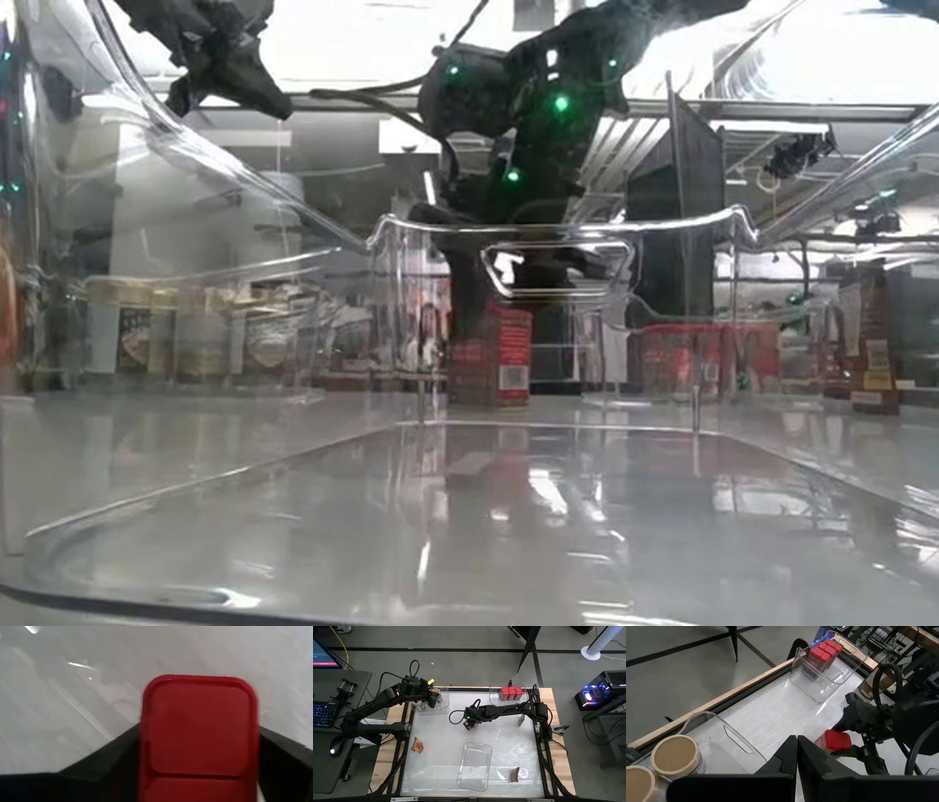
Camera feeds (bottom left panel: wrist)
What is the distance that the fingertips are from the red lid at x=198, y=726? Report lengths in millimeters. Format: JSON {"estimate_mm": 24}
